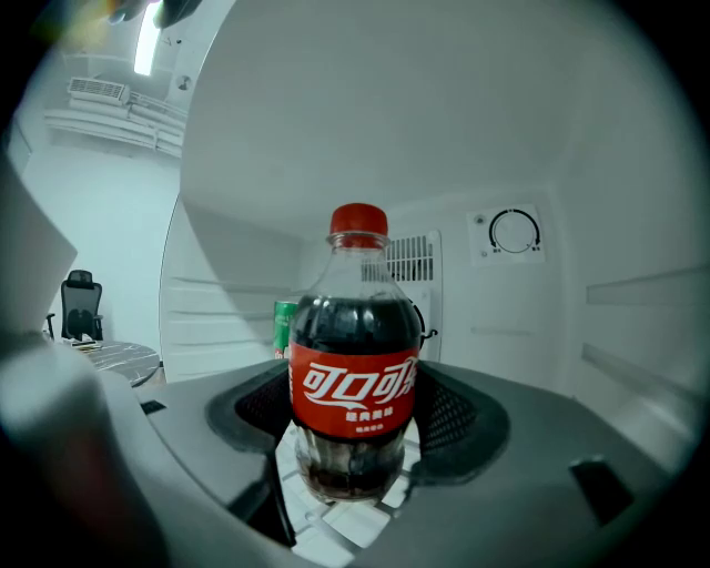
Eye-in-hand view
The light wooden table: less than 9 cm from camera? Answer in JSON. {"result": null}
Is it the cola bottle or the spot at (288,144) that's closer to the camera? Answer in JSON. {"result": "cola bottle"}
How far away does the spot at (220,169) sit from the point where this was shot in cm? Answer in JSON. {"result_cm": 11}
